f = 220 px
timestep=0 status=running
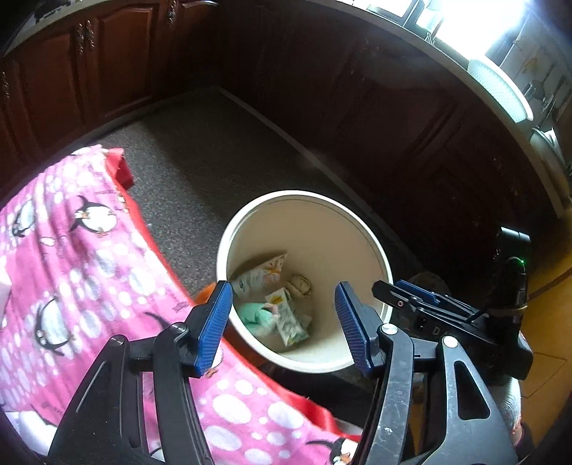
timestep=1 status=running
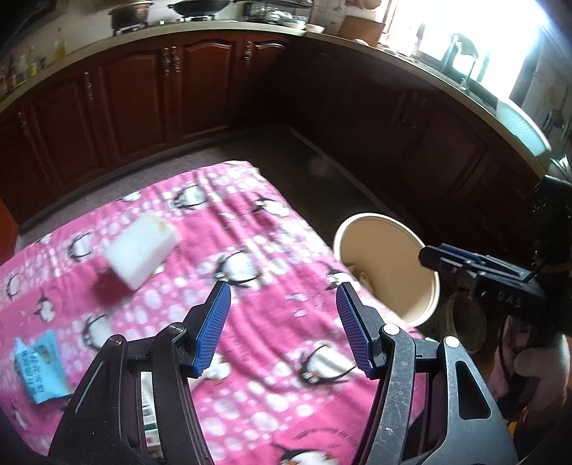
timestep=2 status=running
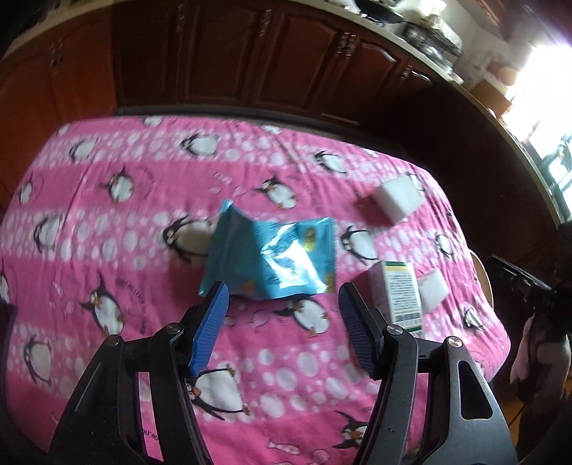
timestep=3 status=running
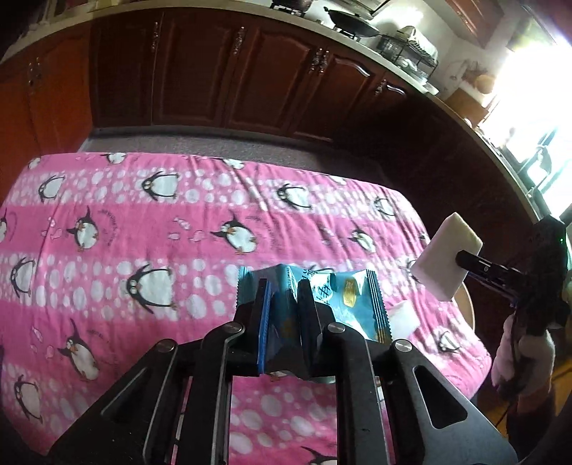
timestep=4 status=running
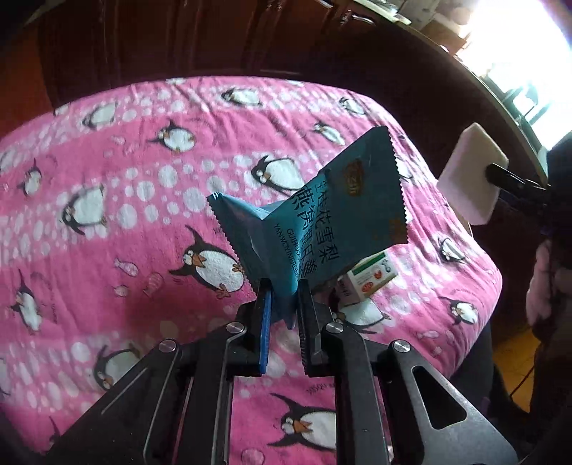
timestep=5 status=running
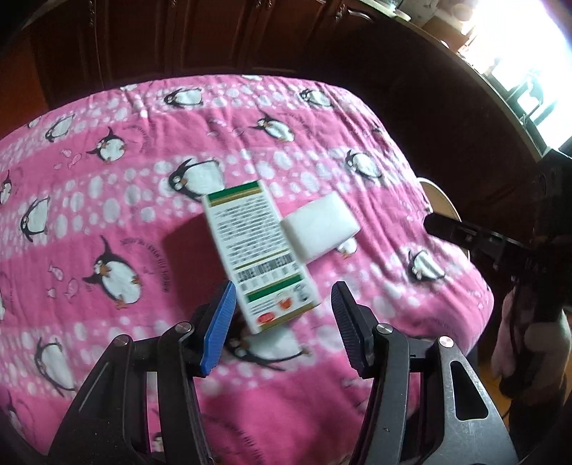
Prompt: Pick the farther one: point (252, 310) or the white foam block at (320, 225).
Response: white foam block at (320, 225)

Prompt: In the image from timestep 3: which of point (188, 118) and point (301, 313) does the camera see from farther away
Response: point (188, 118)

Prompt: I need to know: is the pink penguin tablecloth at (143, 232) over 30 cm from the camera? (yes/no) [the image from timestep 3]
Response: no

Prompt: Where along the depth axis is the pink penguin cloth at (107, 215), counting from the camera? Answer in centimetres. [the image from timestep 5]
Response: 14.6

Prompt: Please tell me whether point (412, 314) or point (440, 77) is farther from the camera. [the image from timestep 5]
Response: point (440, 77)

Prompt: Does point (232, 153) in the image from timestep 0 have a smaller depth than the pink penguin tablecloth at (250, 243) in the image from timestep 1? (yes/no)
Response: no

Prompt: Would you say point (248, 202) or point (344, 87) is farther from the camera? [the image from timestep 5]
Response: point (344, 87)

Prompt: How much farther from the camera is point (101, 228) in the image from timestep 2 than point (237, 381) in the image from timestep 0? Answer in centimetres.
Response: 4.9

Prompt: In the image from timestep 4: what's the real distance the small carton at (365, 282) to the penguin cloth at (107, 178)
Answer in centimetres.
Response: 24.6

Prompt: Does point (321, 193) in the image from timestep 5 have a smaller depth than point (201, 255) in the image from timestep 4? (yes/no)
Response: no

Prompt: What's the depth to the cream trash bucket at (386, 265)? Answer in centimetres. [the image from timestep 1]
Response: 55.1

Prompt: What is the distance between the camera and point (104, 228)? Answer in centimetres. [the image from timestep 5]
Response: 14.1

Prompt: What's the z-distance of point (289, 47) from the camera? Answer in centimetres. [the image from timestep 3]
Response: 78.4

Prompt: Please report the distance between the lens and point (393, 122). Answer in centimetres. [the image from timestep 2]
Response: 127.9

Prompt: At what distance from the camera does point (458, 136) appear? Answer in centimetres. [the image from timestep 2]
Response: 96.4

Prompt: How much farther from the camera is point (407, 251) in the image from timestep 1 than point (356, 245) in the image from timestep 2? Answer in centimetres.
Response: 23.2

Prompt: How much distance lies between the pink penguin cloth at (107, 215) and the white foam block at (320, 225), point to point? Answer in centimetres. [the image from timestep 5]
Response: 18.0

